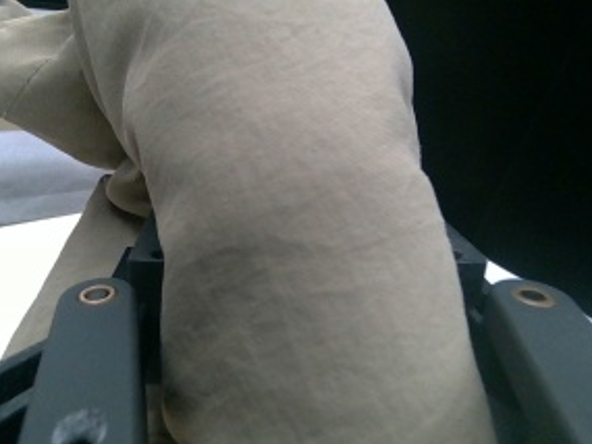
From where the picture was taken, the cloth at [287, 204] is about 7 centimeters away.
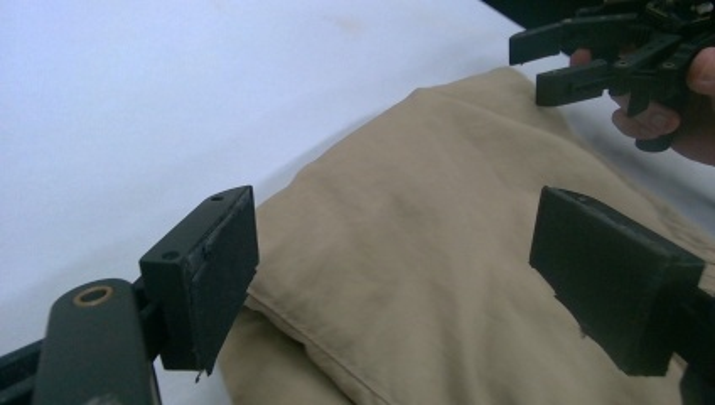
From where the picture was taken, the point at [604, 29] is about 27 centimeters away.
